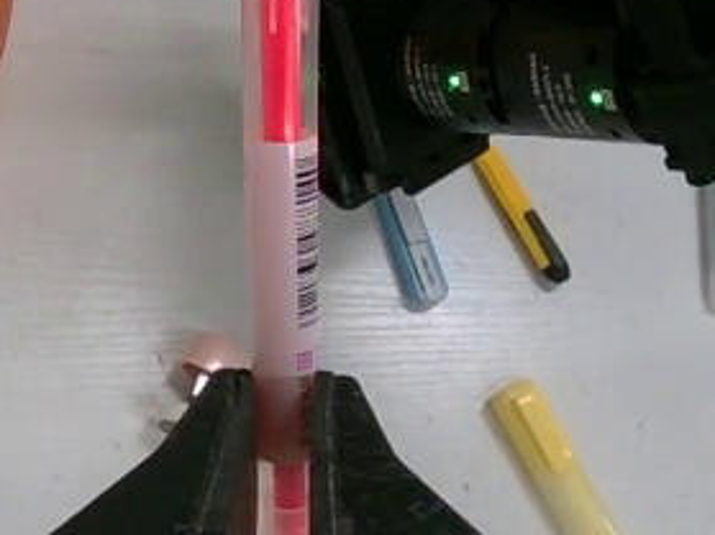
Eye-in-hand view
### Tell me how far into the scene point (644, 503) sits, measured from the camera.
About 48.5 cm.

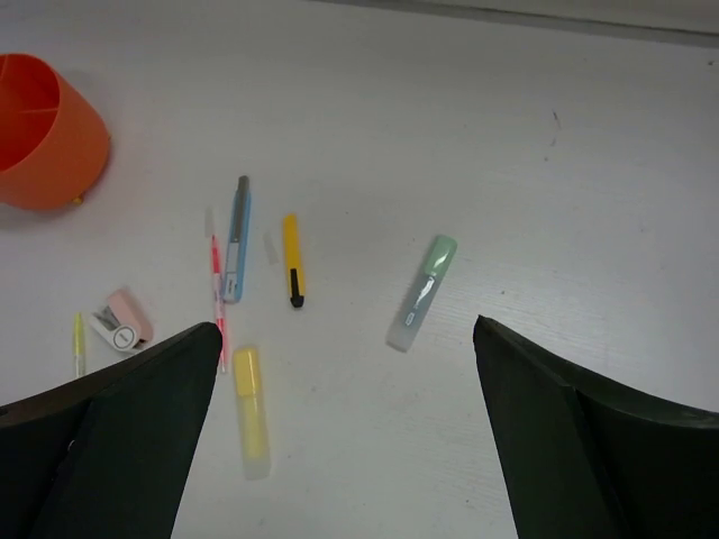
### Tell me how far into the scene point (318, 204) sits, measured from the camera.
About 47.5 cm.

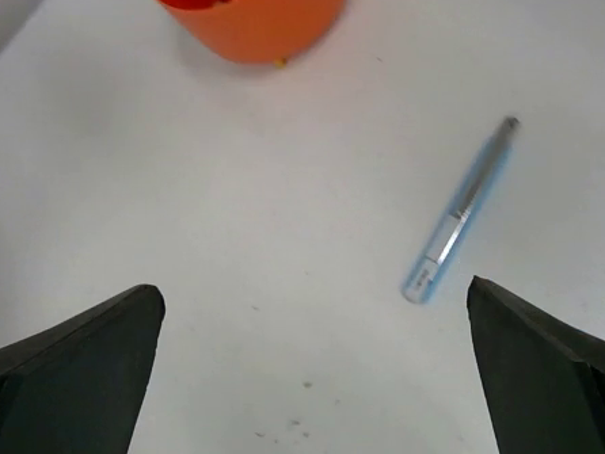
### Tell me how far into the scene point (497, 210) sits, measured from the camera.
About 34.9 cm.

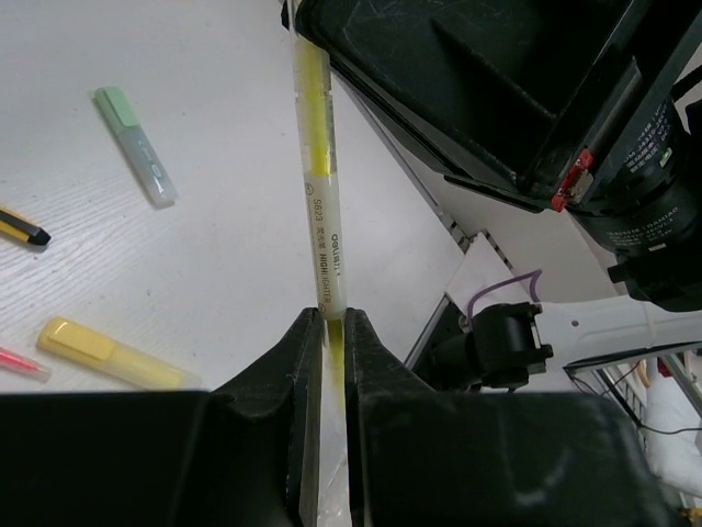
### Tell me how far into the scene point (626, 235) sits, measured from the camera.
About 20.4 cm.

